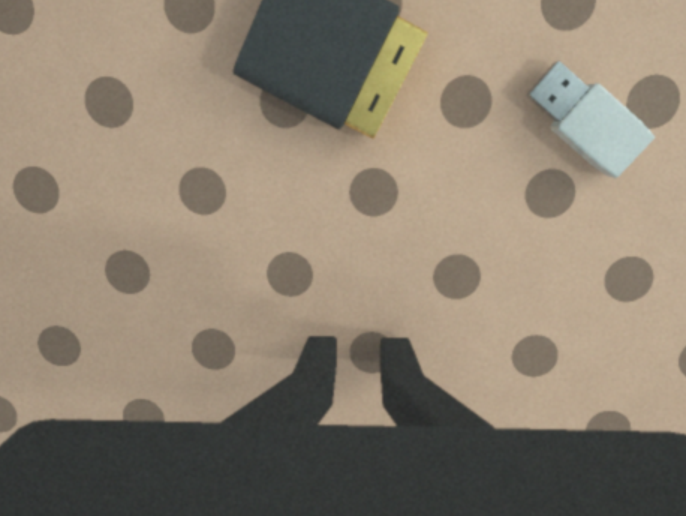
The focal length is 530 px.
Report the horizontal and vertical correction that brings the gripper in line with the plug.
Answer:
0.8 cm to the left / 9.4 cm up
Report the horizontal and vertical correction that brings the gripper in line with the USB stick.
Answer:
6.6 cm to the right / 7.4 cm up
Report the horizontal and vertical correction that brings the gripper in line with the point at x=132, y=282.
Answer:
7.6 cm to the left / 2.2 cm up
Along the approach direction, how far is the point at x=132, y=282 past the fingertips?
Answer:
0.7 cm
